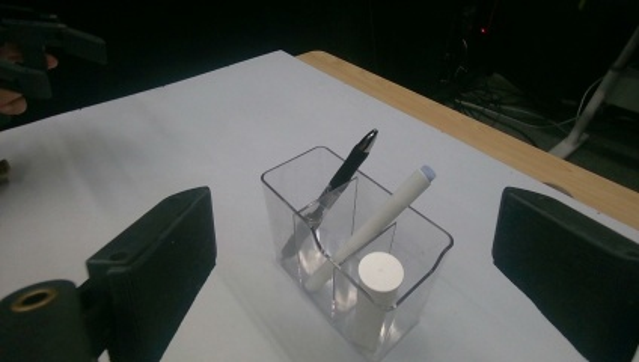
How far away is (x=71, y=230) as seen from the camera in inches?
13.06

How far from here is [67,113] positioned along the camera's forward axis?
0.496m

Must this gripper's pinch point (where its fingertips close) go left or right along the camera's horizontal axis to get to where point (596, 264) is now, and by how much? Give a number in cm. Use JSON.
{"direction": "right", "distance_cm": 4.7}

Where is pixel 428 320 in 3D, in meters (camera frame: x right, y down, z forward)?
(0.088, 0.113, 0.263)

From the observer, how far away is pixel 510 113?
182.3 centimetres

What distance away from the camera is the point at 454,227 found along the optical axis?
336 millimetres

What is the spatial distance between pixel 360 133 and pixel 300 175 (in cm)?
22.1

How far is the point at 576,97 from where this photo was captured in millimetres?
1560

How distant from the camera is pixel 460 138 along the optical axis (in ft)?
1.578

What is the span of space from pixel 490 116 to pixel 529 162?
1.539 m

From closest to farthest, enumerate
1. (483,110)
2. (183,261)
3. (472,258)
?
1. (183,261)
2. (472,258)
3. (483,110)

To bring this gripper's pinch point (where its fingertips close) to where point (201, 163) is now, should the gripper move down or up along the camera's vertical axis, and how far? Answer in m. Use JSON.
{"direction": "up", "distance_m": 0.028}

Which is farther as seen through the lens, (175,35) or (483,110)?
(483,110)

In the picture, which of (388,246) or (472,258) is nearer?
(388,246)

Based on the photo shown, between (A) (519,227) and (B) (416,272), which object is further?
(B) (416,272)

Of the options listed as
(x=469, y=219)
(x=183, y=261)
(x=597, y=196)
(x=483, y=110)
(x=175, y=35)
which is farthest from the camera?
(x=483, y=110)

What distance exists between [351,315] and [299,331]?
63 mm

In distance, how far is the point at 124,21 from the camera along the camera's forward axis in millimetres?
610

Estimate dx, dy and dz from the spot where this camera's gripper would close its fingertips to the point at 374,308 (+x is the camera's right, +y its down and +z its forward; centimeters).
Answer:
(2.2, 6.5, 7.2)

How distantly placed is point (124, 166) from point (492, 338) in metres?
0.432

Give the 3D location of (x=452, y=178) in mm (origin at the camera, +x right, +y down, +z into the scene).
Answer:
(160, -2, 391)

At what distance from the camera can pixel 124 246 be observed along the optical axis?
6.1cm

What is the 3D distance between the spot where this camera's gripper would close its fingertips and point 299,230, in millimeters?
114

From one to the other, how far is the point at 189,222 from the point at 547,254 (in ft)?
0.277

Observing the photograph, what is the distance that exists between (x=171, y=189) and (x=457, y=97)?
1890 millimetres

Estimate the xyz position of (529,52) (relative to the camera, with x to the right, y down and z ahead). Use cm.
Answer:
(110.4, -67.5, 170.5)

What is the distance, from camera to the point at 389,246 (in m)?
0.246
